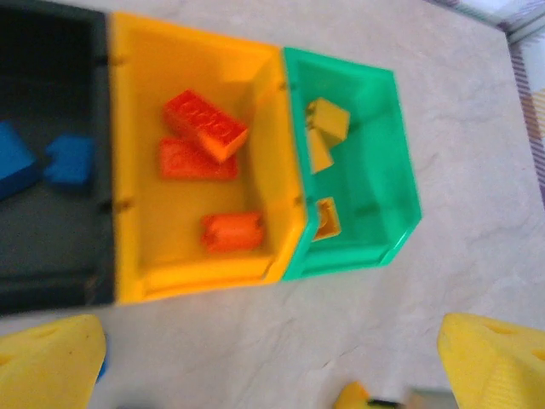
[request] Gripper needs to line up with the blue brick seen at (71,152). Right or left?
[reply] left
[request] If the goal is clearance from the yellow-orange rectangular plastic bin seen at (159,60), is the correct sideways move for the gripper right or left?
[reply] right
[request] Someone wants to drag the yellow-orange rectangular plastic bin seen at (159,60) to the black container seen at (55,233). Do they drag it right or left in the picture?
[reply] left
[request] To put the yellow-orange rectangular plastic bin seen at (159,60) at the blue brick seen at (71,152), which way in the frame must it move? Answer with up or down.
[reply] down
